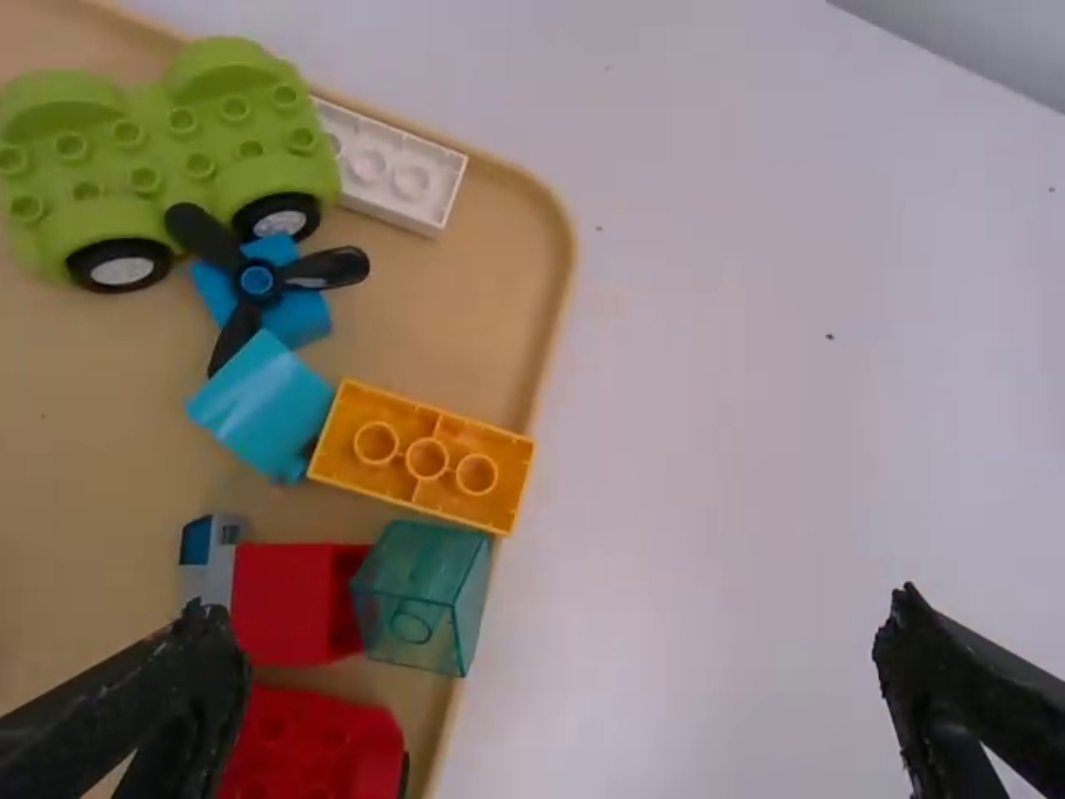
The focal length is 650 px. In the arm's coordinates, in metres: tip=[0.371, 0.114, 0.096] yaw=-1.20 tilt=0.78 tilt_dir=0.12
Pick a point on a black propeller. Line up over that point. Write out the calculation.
Black propeller: pixel (260, 283)
Spot straight below the gripper: (470, 624)
Gap right in the image ≈ -0.067 m
Gap up in the image ≈ 0.098 m
Image right, in the arm's axes = (cos(yaw), sin(yaw)) = (cos(-1.20), sin(-1.20)) = (0.362, -0.932)
Image up, in the arm's axes = (-sin(yaw), cos(yaw)) = (0.932, 0.362)
Move = gap right * image right + gap up * image up = -0.067 * (0.362, -0.932) + 0.098 * (0.932, 0.362) = (0.067, 0.098) m
Goal = tip + move = (0.371, 0.114) + (0.067, 0.098) = (0.438, 0.212) m
Distance to move = sqrt(0.067^2 + 0.098^2) = 0.119 m
Lined up to begin with (within 0.02 m)? 0.119 >= 0.02, so no
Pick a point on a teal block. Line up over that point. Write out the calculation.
Teal block: pixel (420, 590)
Spot straight below the gripper: (470, 624)
Gap right in the image ≈ -0.015 m
Gap up in the image ≈ 0.009 m
Image right, in the arm's axes = (cos(yaw), sin(yaw)) = (cos(-1.20), sin(-1.20)) = (0.362, -0.932)
Image up, in the arm's axes = (-sin(yaw), cos(yaw)) = (0.932, 0.362)
Move = gap right * image right + gap up * image up = -0.015 * (0.362, -0.932) + 0.009 * (0.932, 0.362) = (0.003, 0.017) m
Goal = tip + move = (0.371, 0.114) + (0.003, 0.017) = (0.374, 0.131) m
Distance to move = sqrt(0.003^2 + 0.017^2) = 0.017 m
Lined up to begin with (within 0.02 m)? 0.017 < 0.02, so yes
